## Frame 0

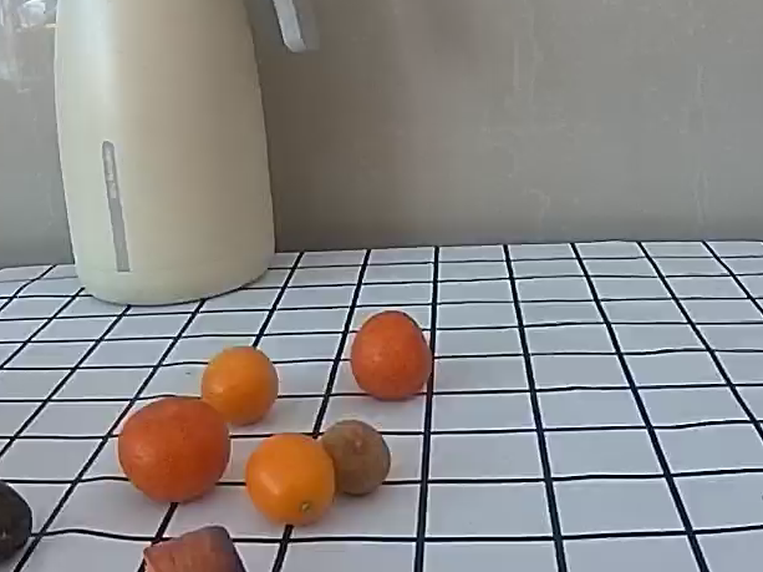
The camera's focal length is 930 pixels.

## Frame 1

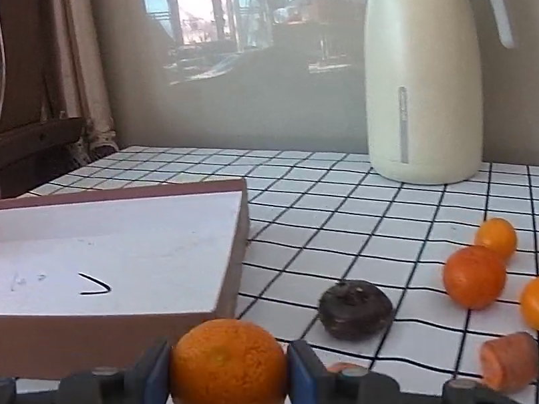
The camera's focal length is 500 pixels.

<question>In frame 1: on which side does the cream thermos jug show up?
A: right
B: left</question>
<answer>A</answer>
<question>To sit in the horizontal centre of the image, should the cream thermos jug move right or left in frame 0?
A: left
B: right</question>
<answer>B</answer>
